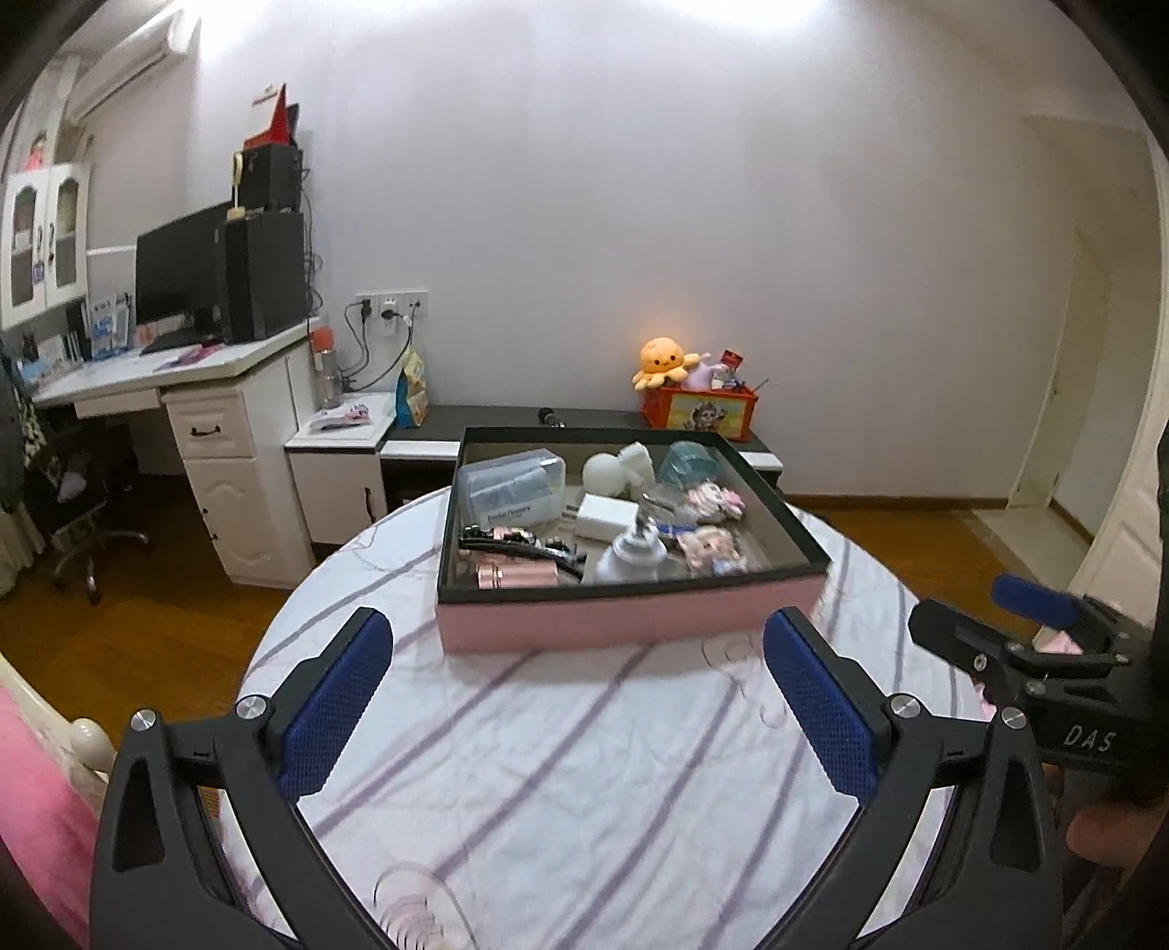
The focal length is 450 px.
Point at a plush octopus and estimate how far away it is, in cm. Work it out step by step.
Pixel: (663, 361)
Edges: (640, 366), (698, 353)
Size in the image = √((698 - 640)² + (366 - 353)²) = 59 px
True size ≈ 18.4 cm
Depth = focal length · true size / size in the image = 450 · 18.4 / 59 = 140.3 cm
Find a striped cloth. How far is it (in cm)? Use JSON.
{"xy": [622, 796], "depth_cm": 19.6}
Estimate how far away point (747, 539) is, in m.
0.41
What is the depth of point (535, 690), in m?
0.26
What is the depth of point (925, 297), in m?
1.35
